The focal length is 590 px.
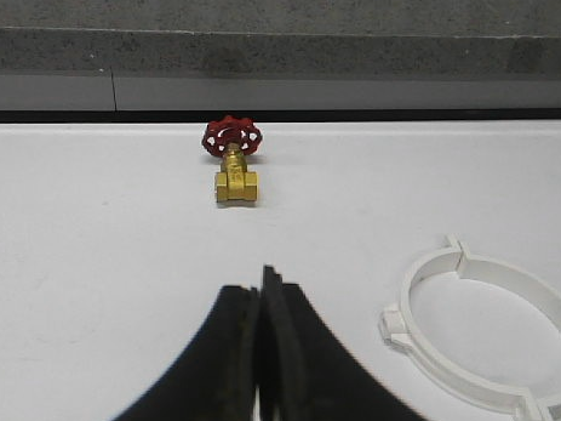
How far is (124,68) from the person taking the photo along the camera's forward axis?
52.2 centimetres

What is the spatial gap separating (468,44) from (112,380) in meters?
0.41

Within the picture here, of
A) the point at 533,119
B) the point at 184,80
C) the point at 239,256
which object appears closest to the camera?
the point at 239,256

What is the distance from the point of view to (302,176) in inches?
20.76

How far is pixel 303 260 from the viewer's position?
452 mm

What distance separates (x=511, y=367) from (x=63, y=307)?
297 mm

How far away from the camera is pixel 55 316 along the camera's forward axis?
0.39m

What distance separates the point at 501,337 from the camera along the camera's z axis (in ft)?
1.35

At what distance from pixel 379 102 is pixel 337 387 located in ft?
1.78

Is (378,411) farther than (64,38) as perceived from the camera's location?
No

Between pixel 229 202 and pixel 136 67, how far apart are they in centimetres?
15.1

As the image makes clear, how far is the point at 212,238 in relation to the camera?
46.1 cm

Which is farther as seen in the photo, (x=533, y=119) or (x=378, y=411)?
(x=533, y=119)

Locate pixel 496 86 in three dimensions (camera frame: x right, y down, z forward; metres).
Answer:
(0.216, -0.124, 0.603)

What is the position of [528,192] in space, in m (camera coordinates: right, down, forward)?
(0.218, -0.016, 0.534)

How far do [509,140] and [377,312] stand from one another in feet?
0.89

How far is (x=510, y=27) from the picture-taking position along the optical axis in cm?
55.7

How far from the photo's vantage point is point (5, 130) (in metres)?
0.54

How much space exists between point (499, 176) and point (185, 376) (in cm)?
51.3

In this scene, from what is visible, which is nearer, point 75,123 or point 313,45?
point 313,45

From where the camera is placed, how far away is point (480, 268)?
0.45 metres

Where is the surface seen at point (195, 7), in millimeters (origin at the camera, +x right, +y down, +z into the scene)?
(-79, -188, 544)

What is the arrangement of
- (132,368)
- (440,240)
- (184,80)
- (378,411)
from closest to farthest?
(378,411)
(132,368)
(440,240)
(184,80)
